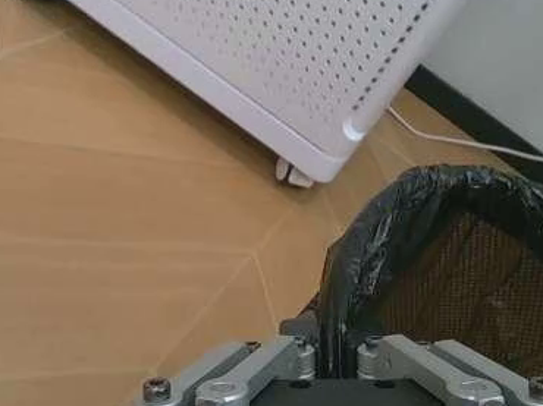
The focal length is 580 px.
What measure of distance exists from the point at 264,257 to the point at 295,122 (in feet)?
0.544

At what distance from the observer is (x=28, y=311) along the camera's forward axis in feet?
1.699

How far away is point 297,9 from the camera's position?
2.052ft

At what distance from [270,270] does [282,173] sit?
0.488 ft

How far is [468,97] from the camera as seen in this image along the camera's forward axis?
3.629 feet

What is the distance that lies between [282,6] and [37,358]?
426 mm

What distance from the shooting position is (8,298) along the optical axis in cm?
51.9

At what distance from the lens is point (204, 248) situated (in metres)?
0.652

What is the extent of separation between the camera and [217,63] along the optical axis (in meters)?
0.705

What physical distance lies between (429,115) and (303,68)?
1.756 feet

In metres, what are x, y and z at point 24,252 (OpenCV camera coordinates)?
(-0.232, 0.047, 0.555)

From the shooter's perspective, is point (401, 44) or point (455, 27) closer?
point (401, 44)

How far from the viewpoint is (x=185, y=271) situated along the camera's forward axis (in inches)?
24.43

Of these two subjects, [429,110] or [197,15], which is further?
[429,110]

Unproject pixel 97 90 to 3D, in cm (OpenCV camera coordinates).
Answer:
(-22.3, -14.6, 75.3)

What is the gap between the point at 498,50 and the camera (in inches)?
40.93

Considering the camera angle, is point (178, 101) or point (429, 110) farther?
point (429, 110)
